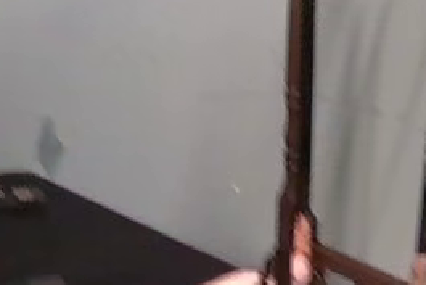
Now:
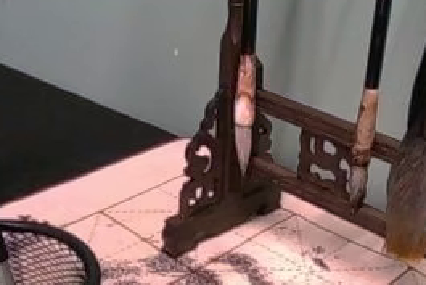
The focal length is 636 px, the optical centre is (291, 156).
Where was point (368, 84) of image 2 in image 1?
[420, 250]
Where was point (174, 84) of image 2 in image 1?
[233, 217]
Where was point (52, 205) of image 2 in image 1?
out of view
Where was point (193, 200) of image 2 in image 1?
out of view
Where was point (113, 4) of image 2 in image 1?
[176, 141]
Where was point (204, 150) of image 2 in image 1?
out of view
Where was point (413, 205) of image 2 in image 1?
out of view
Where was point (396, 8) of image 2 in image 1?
out of view
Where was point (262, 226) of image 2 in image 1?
out of view
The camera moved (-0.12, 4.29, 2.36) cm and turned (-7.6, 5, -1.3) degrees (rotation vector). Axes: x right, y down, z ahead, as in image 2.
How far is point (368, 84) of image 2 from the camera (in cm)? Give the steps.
Match in image 1: (420, 250)
Lens distortion: small
Without the rotation = (420, 250) rotated by (7.6, -5, 1.3) degrees = (361, 166)
Disparity in y = 166 − 84 = 82 px
Pixels from centre = 166 − 156 = 10 px
Depth = (focal length × move down − pixels from centre × move ahead) ÷ disparity = (636 × 4.29 − 10 × 2.36) ÷ 82 = (2728.44 − 23.6) ÷ 82 = 2704.84 ÷ 82 = 33.0 cm
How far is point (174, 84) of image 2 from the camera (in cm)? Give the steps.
Match in image 1: (233, 217)
Lens distortion: small
Without the rotation = (233, 217) rotated by (7.6, -5, 1.3) degrees = (176, 131)
Disparity in y = 131 − 84 = 47 px
Pixels from centre = 131 − 156 = -25 px
Depth = (focal length × move down − pixels from centre × move ahead) ÷ disparity = (636 × 4.29 − (-25) × 2.36) ÷ 47 = (2728.44 − (-59)) ÷ 47 = 2787.44 ÷ 47 = 59.3 cm
